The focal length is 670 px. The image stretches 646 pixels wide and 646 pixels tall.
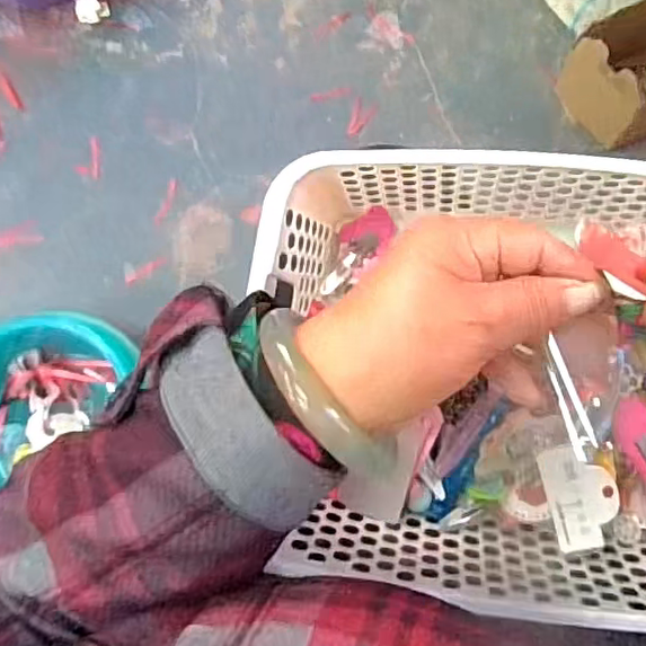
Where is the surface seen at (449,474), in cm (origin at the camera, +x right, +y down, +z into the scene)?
(7.3, 7.8, 38.1)

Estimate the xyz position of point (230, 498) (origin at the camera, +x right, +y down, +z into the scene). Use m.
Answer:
(-0.028, 0.056, 0.249)

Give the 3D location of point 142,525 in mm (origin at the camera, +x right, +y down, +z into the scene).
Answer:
(-59, 66, 260)

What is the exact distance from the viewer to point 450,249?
0.800 ft

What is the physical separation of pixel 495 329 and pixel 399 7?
30.32 inches

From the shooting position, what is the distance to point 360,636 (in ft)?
0.80

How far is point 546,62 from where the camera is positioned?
32.85 inches

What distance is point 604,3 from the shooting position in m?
0.78

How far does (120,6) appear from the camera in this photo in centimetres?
91.9

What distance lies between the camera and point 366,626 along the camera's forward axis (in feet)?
0.81

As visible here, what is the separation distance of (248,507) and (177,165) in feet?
2.28

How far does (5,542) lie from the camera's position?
27.7 cm

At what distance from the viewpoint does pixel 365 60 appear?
34.12 inches

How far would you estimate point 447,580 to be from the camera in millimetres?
322
